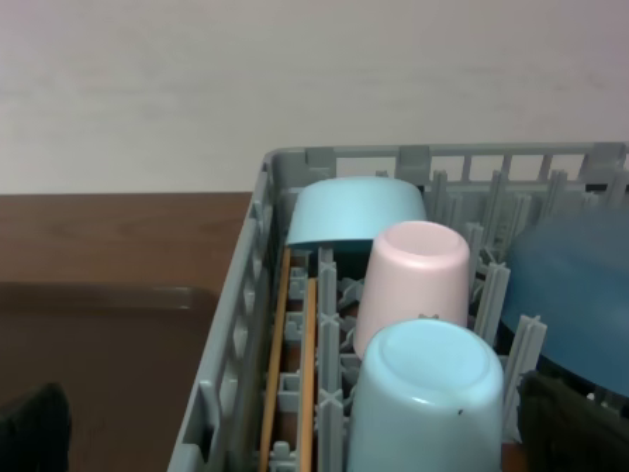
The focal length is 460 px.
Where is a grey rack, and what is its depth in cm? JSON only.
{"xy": [490, 209], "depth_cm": 43.8}
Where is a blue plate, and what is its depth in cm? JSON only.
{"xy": [624, 274], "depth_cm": 25.2}
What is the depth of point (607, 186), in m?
0.434
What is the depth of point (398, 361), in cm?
19.1
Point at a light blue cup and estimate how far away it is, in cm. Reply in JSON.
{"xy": [424, 438], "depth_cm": 17.6}
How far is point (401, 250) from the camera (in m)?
0.270
